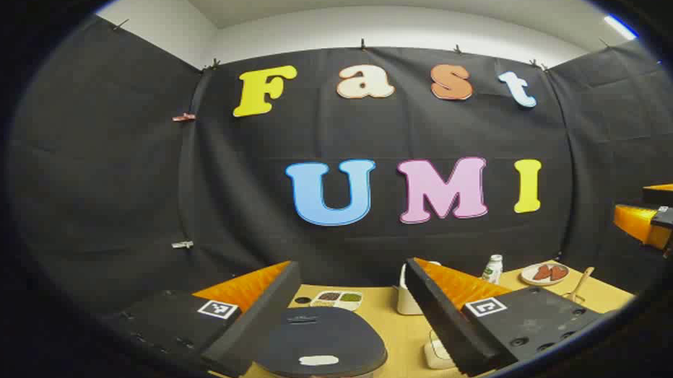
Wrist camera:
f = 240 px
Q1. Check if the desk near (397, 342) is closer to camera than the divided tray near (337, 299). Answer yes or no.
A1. yes

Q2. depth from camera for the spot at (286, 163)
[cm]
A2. 86.8 cm

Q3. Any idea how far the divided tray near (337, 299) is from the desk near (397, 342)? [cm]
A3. 31.6 cm

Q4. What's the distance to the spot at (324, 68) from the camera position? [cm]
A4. 84.5 cm

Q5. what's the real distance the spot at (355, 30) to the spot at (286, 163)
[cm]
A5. 79.8 cm

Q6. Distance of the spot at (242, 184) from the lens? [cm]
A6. 87.8 cm

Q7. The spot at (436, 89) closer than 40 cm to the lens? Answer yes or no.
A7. no

